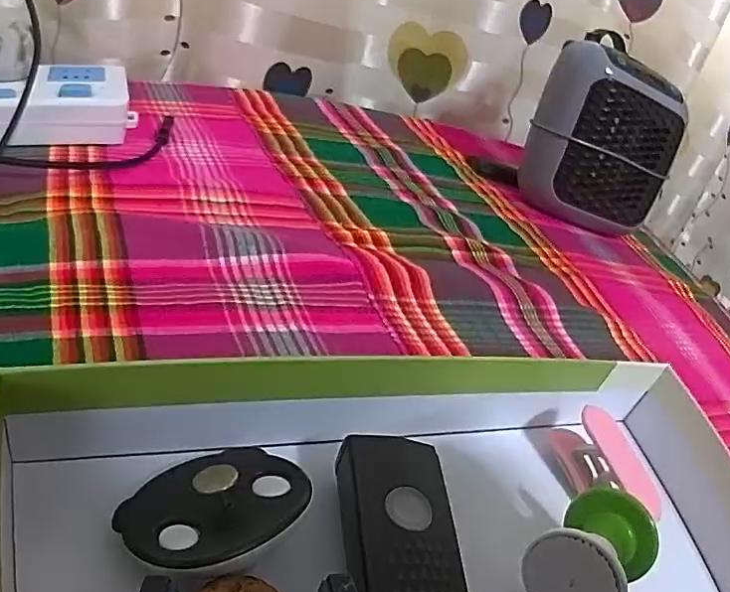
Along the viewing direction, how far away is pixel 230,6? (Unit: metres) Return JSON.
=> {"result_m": 0.42}
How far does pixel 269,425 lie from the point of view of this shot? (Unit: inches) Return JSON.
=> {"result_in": 6}
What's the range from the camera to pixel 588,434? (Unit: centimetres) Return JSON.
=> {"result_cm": 19}
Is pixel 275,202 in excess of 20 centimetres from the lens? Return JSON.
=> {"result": true}
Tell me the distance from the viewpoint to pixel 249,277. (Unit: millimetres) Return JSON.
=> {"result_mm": 240}
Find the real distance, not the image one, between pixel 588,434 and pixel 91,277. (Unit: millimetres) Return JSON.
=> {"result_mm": 183}
